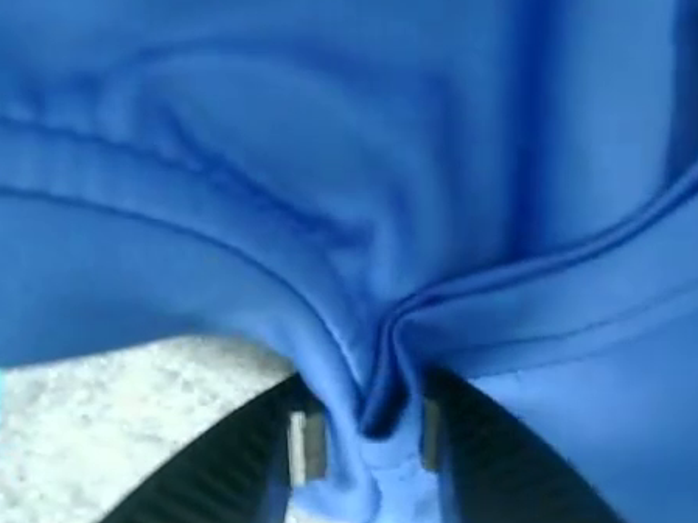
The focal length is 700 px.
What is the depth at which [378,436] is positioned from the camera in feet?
0.397

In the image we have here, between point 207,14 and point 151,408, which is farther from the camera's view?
point 151,408

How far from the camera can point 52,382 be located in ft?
0.394

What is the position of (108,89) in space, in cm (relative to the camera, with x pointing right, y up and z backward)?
(-3.4, 2.4, -10.1)

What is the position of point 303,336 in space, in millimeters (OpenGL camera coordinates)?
(-7, -12, -116)

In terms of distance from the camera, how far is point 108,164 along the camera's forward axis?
0.103 meters

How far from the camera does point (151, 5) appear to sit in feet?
0.319

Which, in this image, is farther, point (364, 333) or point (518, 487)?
point (364, 333)

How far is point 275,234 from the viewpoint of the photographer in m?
0.112

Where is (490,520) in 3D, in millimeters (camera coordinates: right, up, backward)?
(18, -33, -89)

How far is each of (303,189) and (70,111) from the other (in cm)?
3.5

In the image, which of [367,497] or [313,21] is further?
[367,497]

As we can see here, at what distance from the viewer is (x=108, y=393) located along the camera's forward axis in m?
0.123

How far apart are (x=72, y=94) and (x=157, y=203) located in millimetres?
19

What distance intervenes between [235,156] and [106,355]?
0.135 feet

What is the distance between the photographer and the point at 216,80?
10.3 cm

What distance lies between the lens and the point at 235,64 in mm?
102

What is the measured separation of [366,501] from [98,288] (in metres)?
0.064

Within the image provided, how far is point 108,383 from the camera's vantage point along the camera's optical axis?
122 mm

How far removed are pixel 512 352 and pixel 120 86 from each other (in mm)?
79

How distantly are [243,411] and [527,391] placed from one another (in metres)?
0.055
